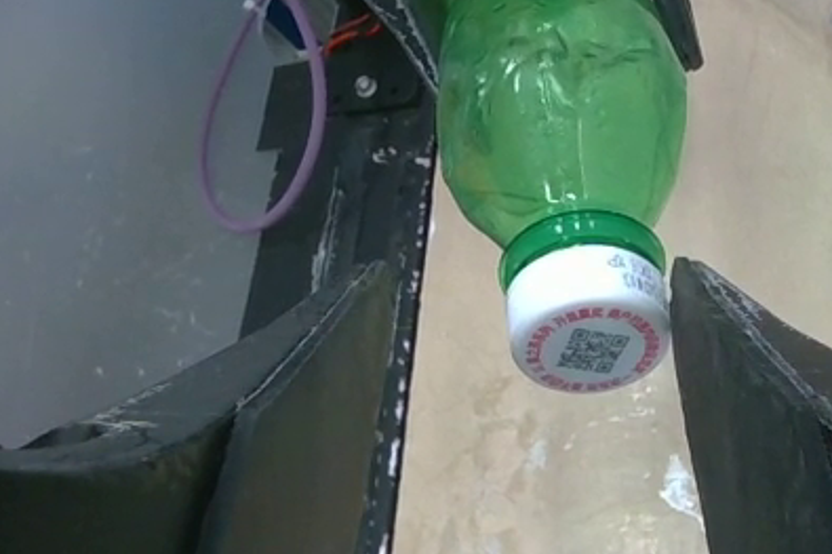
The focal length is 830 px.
After going 73 millimeters forward, am I still short of the green bottle? Answer yes or no.
Answer: No.
Tell me the gap between the fingertips and the white cap at x=590, y=302. Use a full sentence.
Answer: The gap from the gripper tips to the white cap at x=590, y=302 is around 15 millimeters.
How far do the fingertips need to slide left or right to match up with the green bottle? Use a full sentence.
Answer: The left/right gap between the gripper fingers and the green bottle measures 7 millimeters right.
